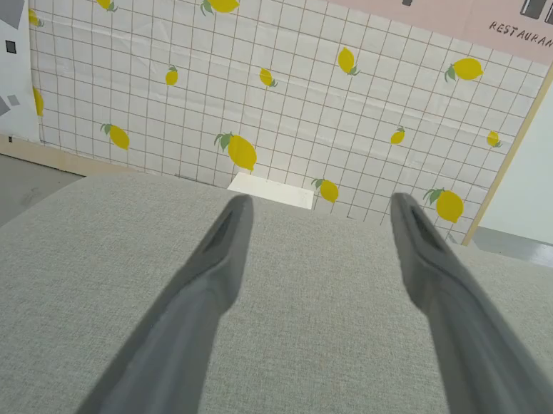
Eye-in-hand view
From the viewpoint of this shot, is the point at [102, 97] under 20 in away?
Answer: nope
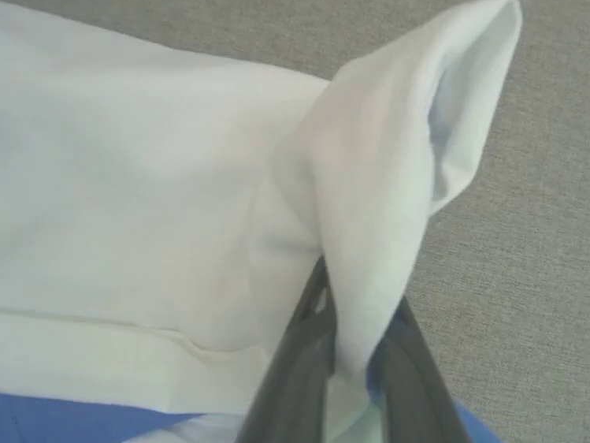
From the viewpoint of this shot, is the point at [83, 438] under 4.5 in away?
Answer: nope
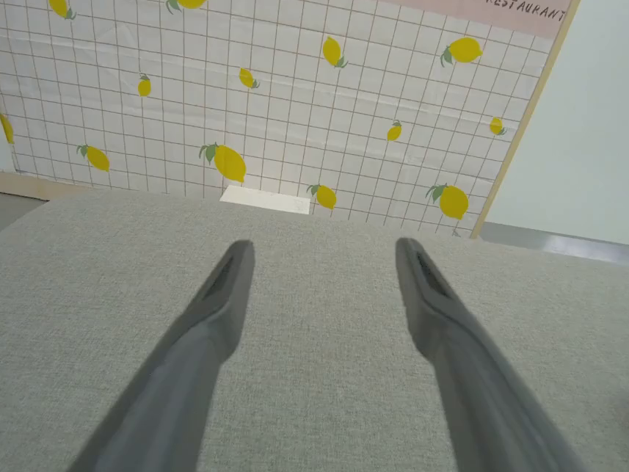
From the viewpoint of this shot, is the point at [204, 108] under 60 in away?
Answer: yep
